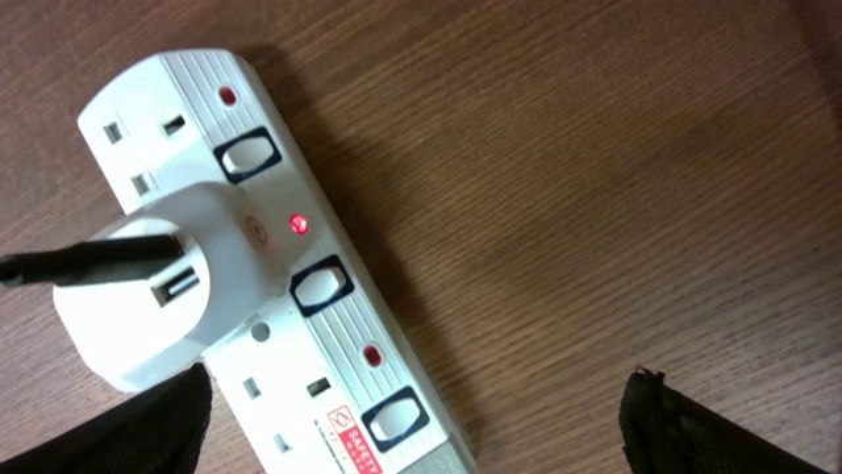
left-right and up-down from the tool axis to the red light at [299, 225] = 4.2 cm to the left; 1.1 cm up
the red light at [299, 225] along-axis distance ahead of gripper = 6.8 cm
